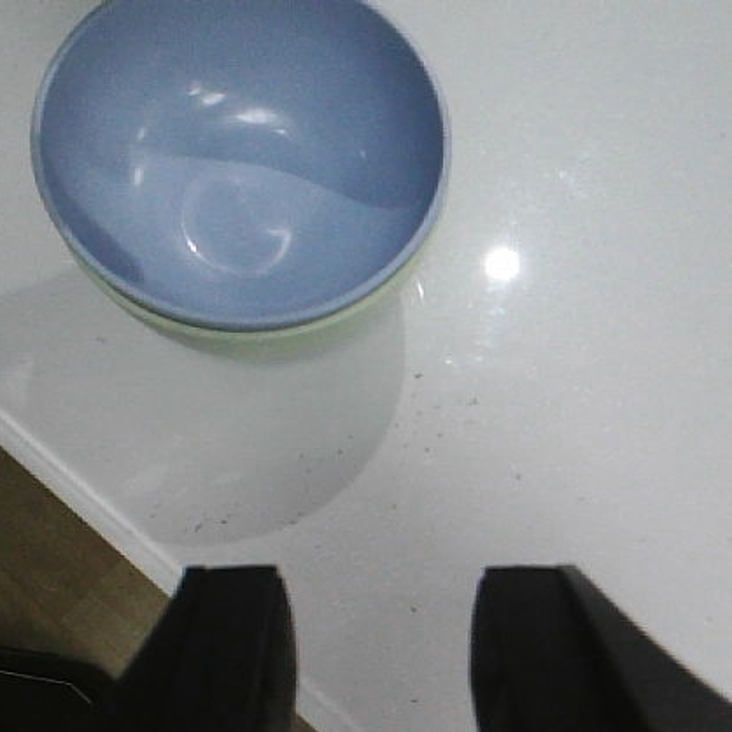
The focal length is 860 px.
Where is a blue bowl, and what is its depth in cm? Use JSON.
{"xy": [240, 156], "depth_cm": 34.2}
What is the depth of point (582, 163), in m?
0.374
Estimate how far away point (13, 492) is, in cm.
103.4
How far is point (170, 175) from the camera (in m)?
0.332
